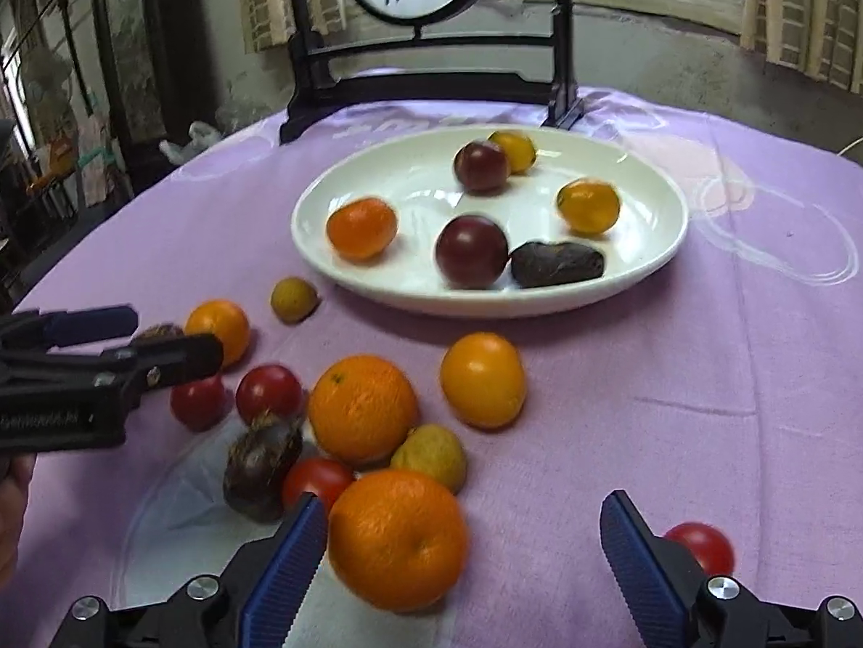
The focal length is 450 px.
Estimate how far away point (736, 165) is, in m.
0.33
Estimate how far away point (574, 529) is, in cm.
15.5
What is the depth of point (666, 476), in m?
0.17
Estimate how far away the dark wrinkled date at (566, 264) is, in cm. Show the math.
Real size ≈ 4.6 cm
Edges: (510, 264), (604, 264)
Size in pixels = 604 − 510 = 94 px
Depth = focal length × real size / size in pixels = 450 × 4.6 / 94 = 22.0 cm
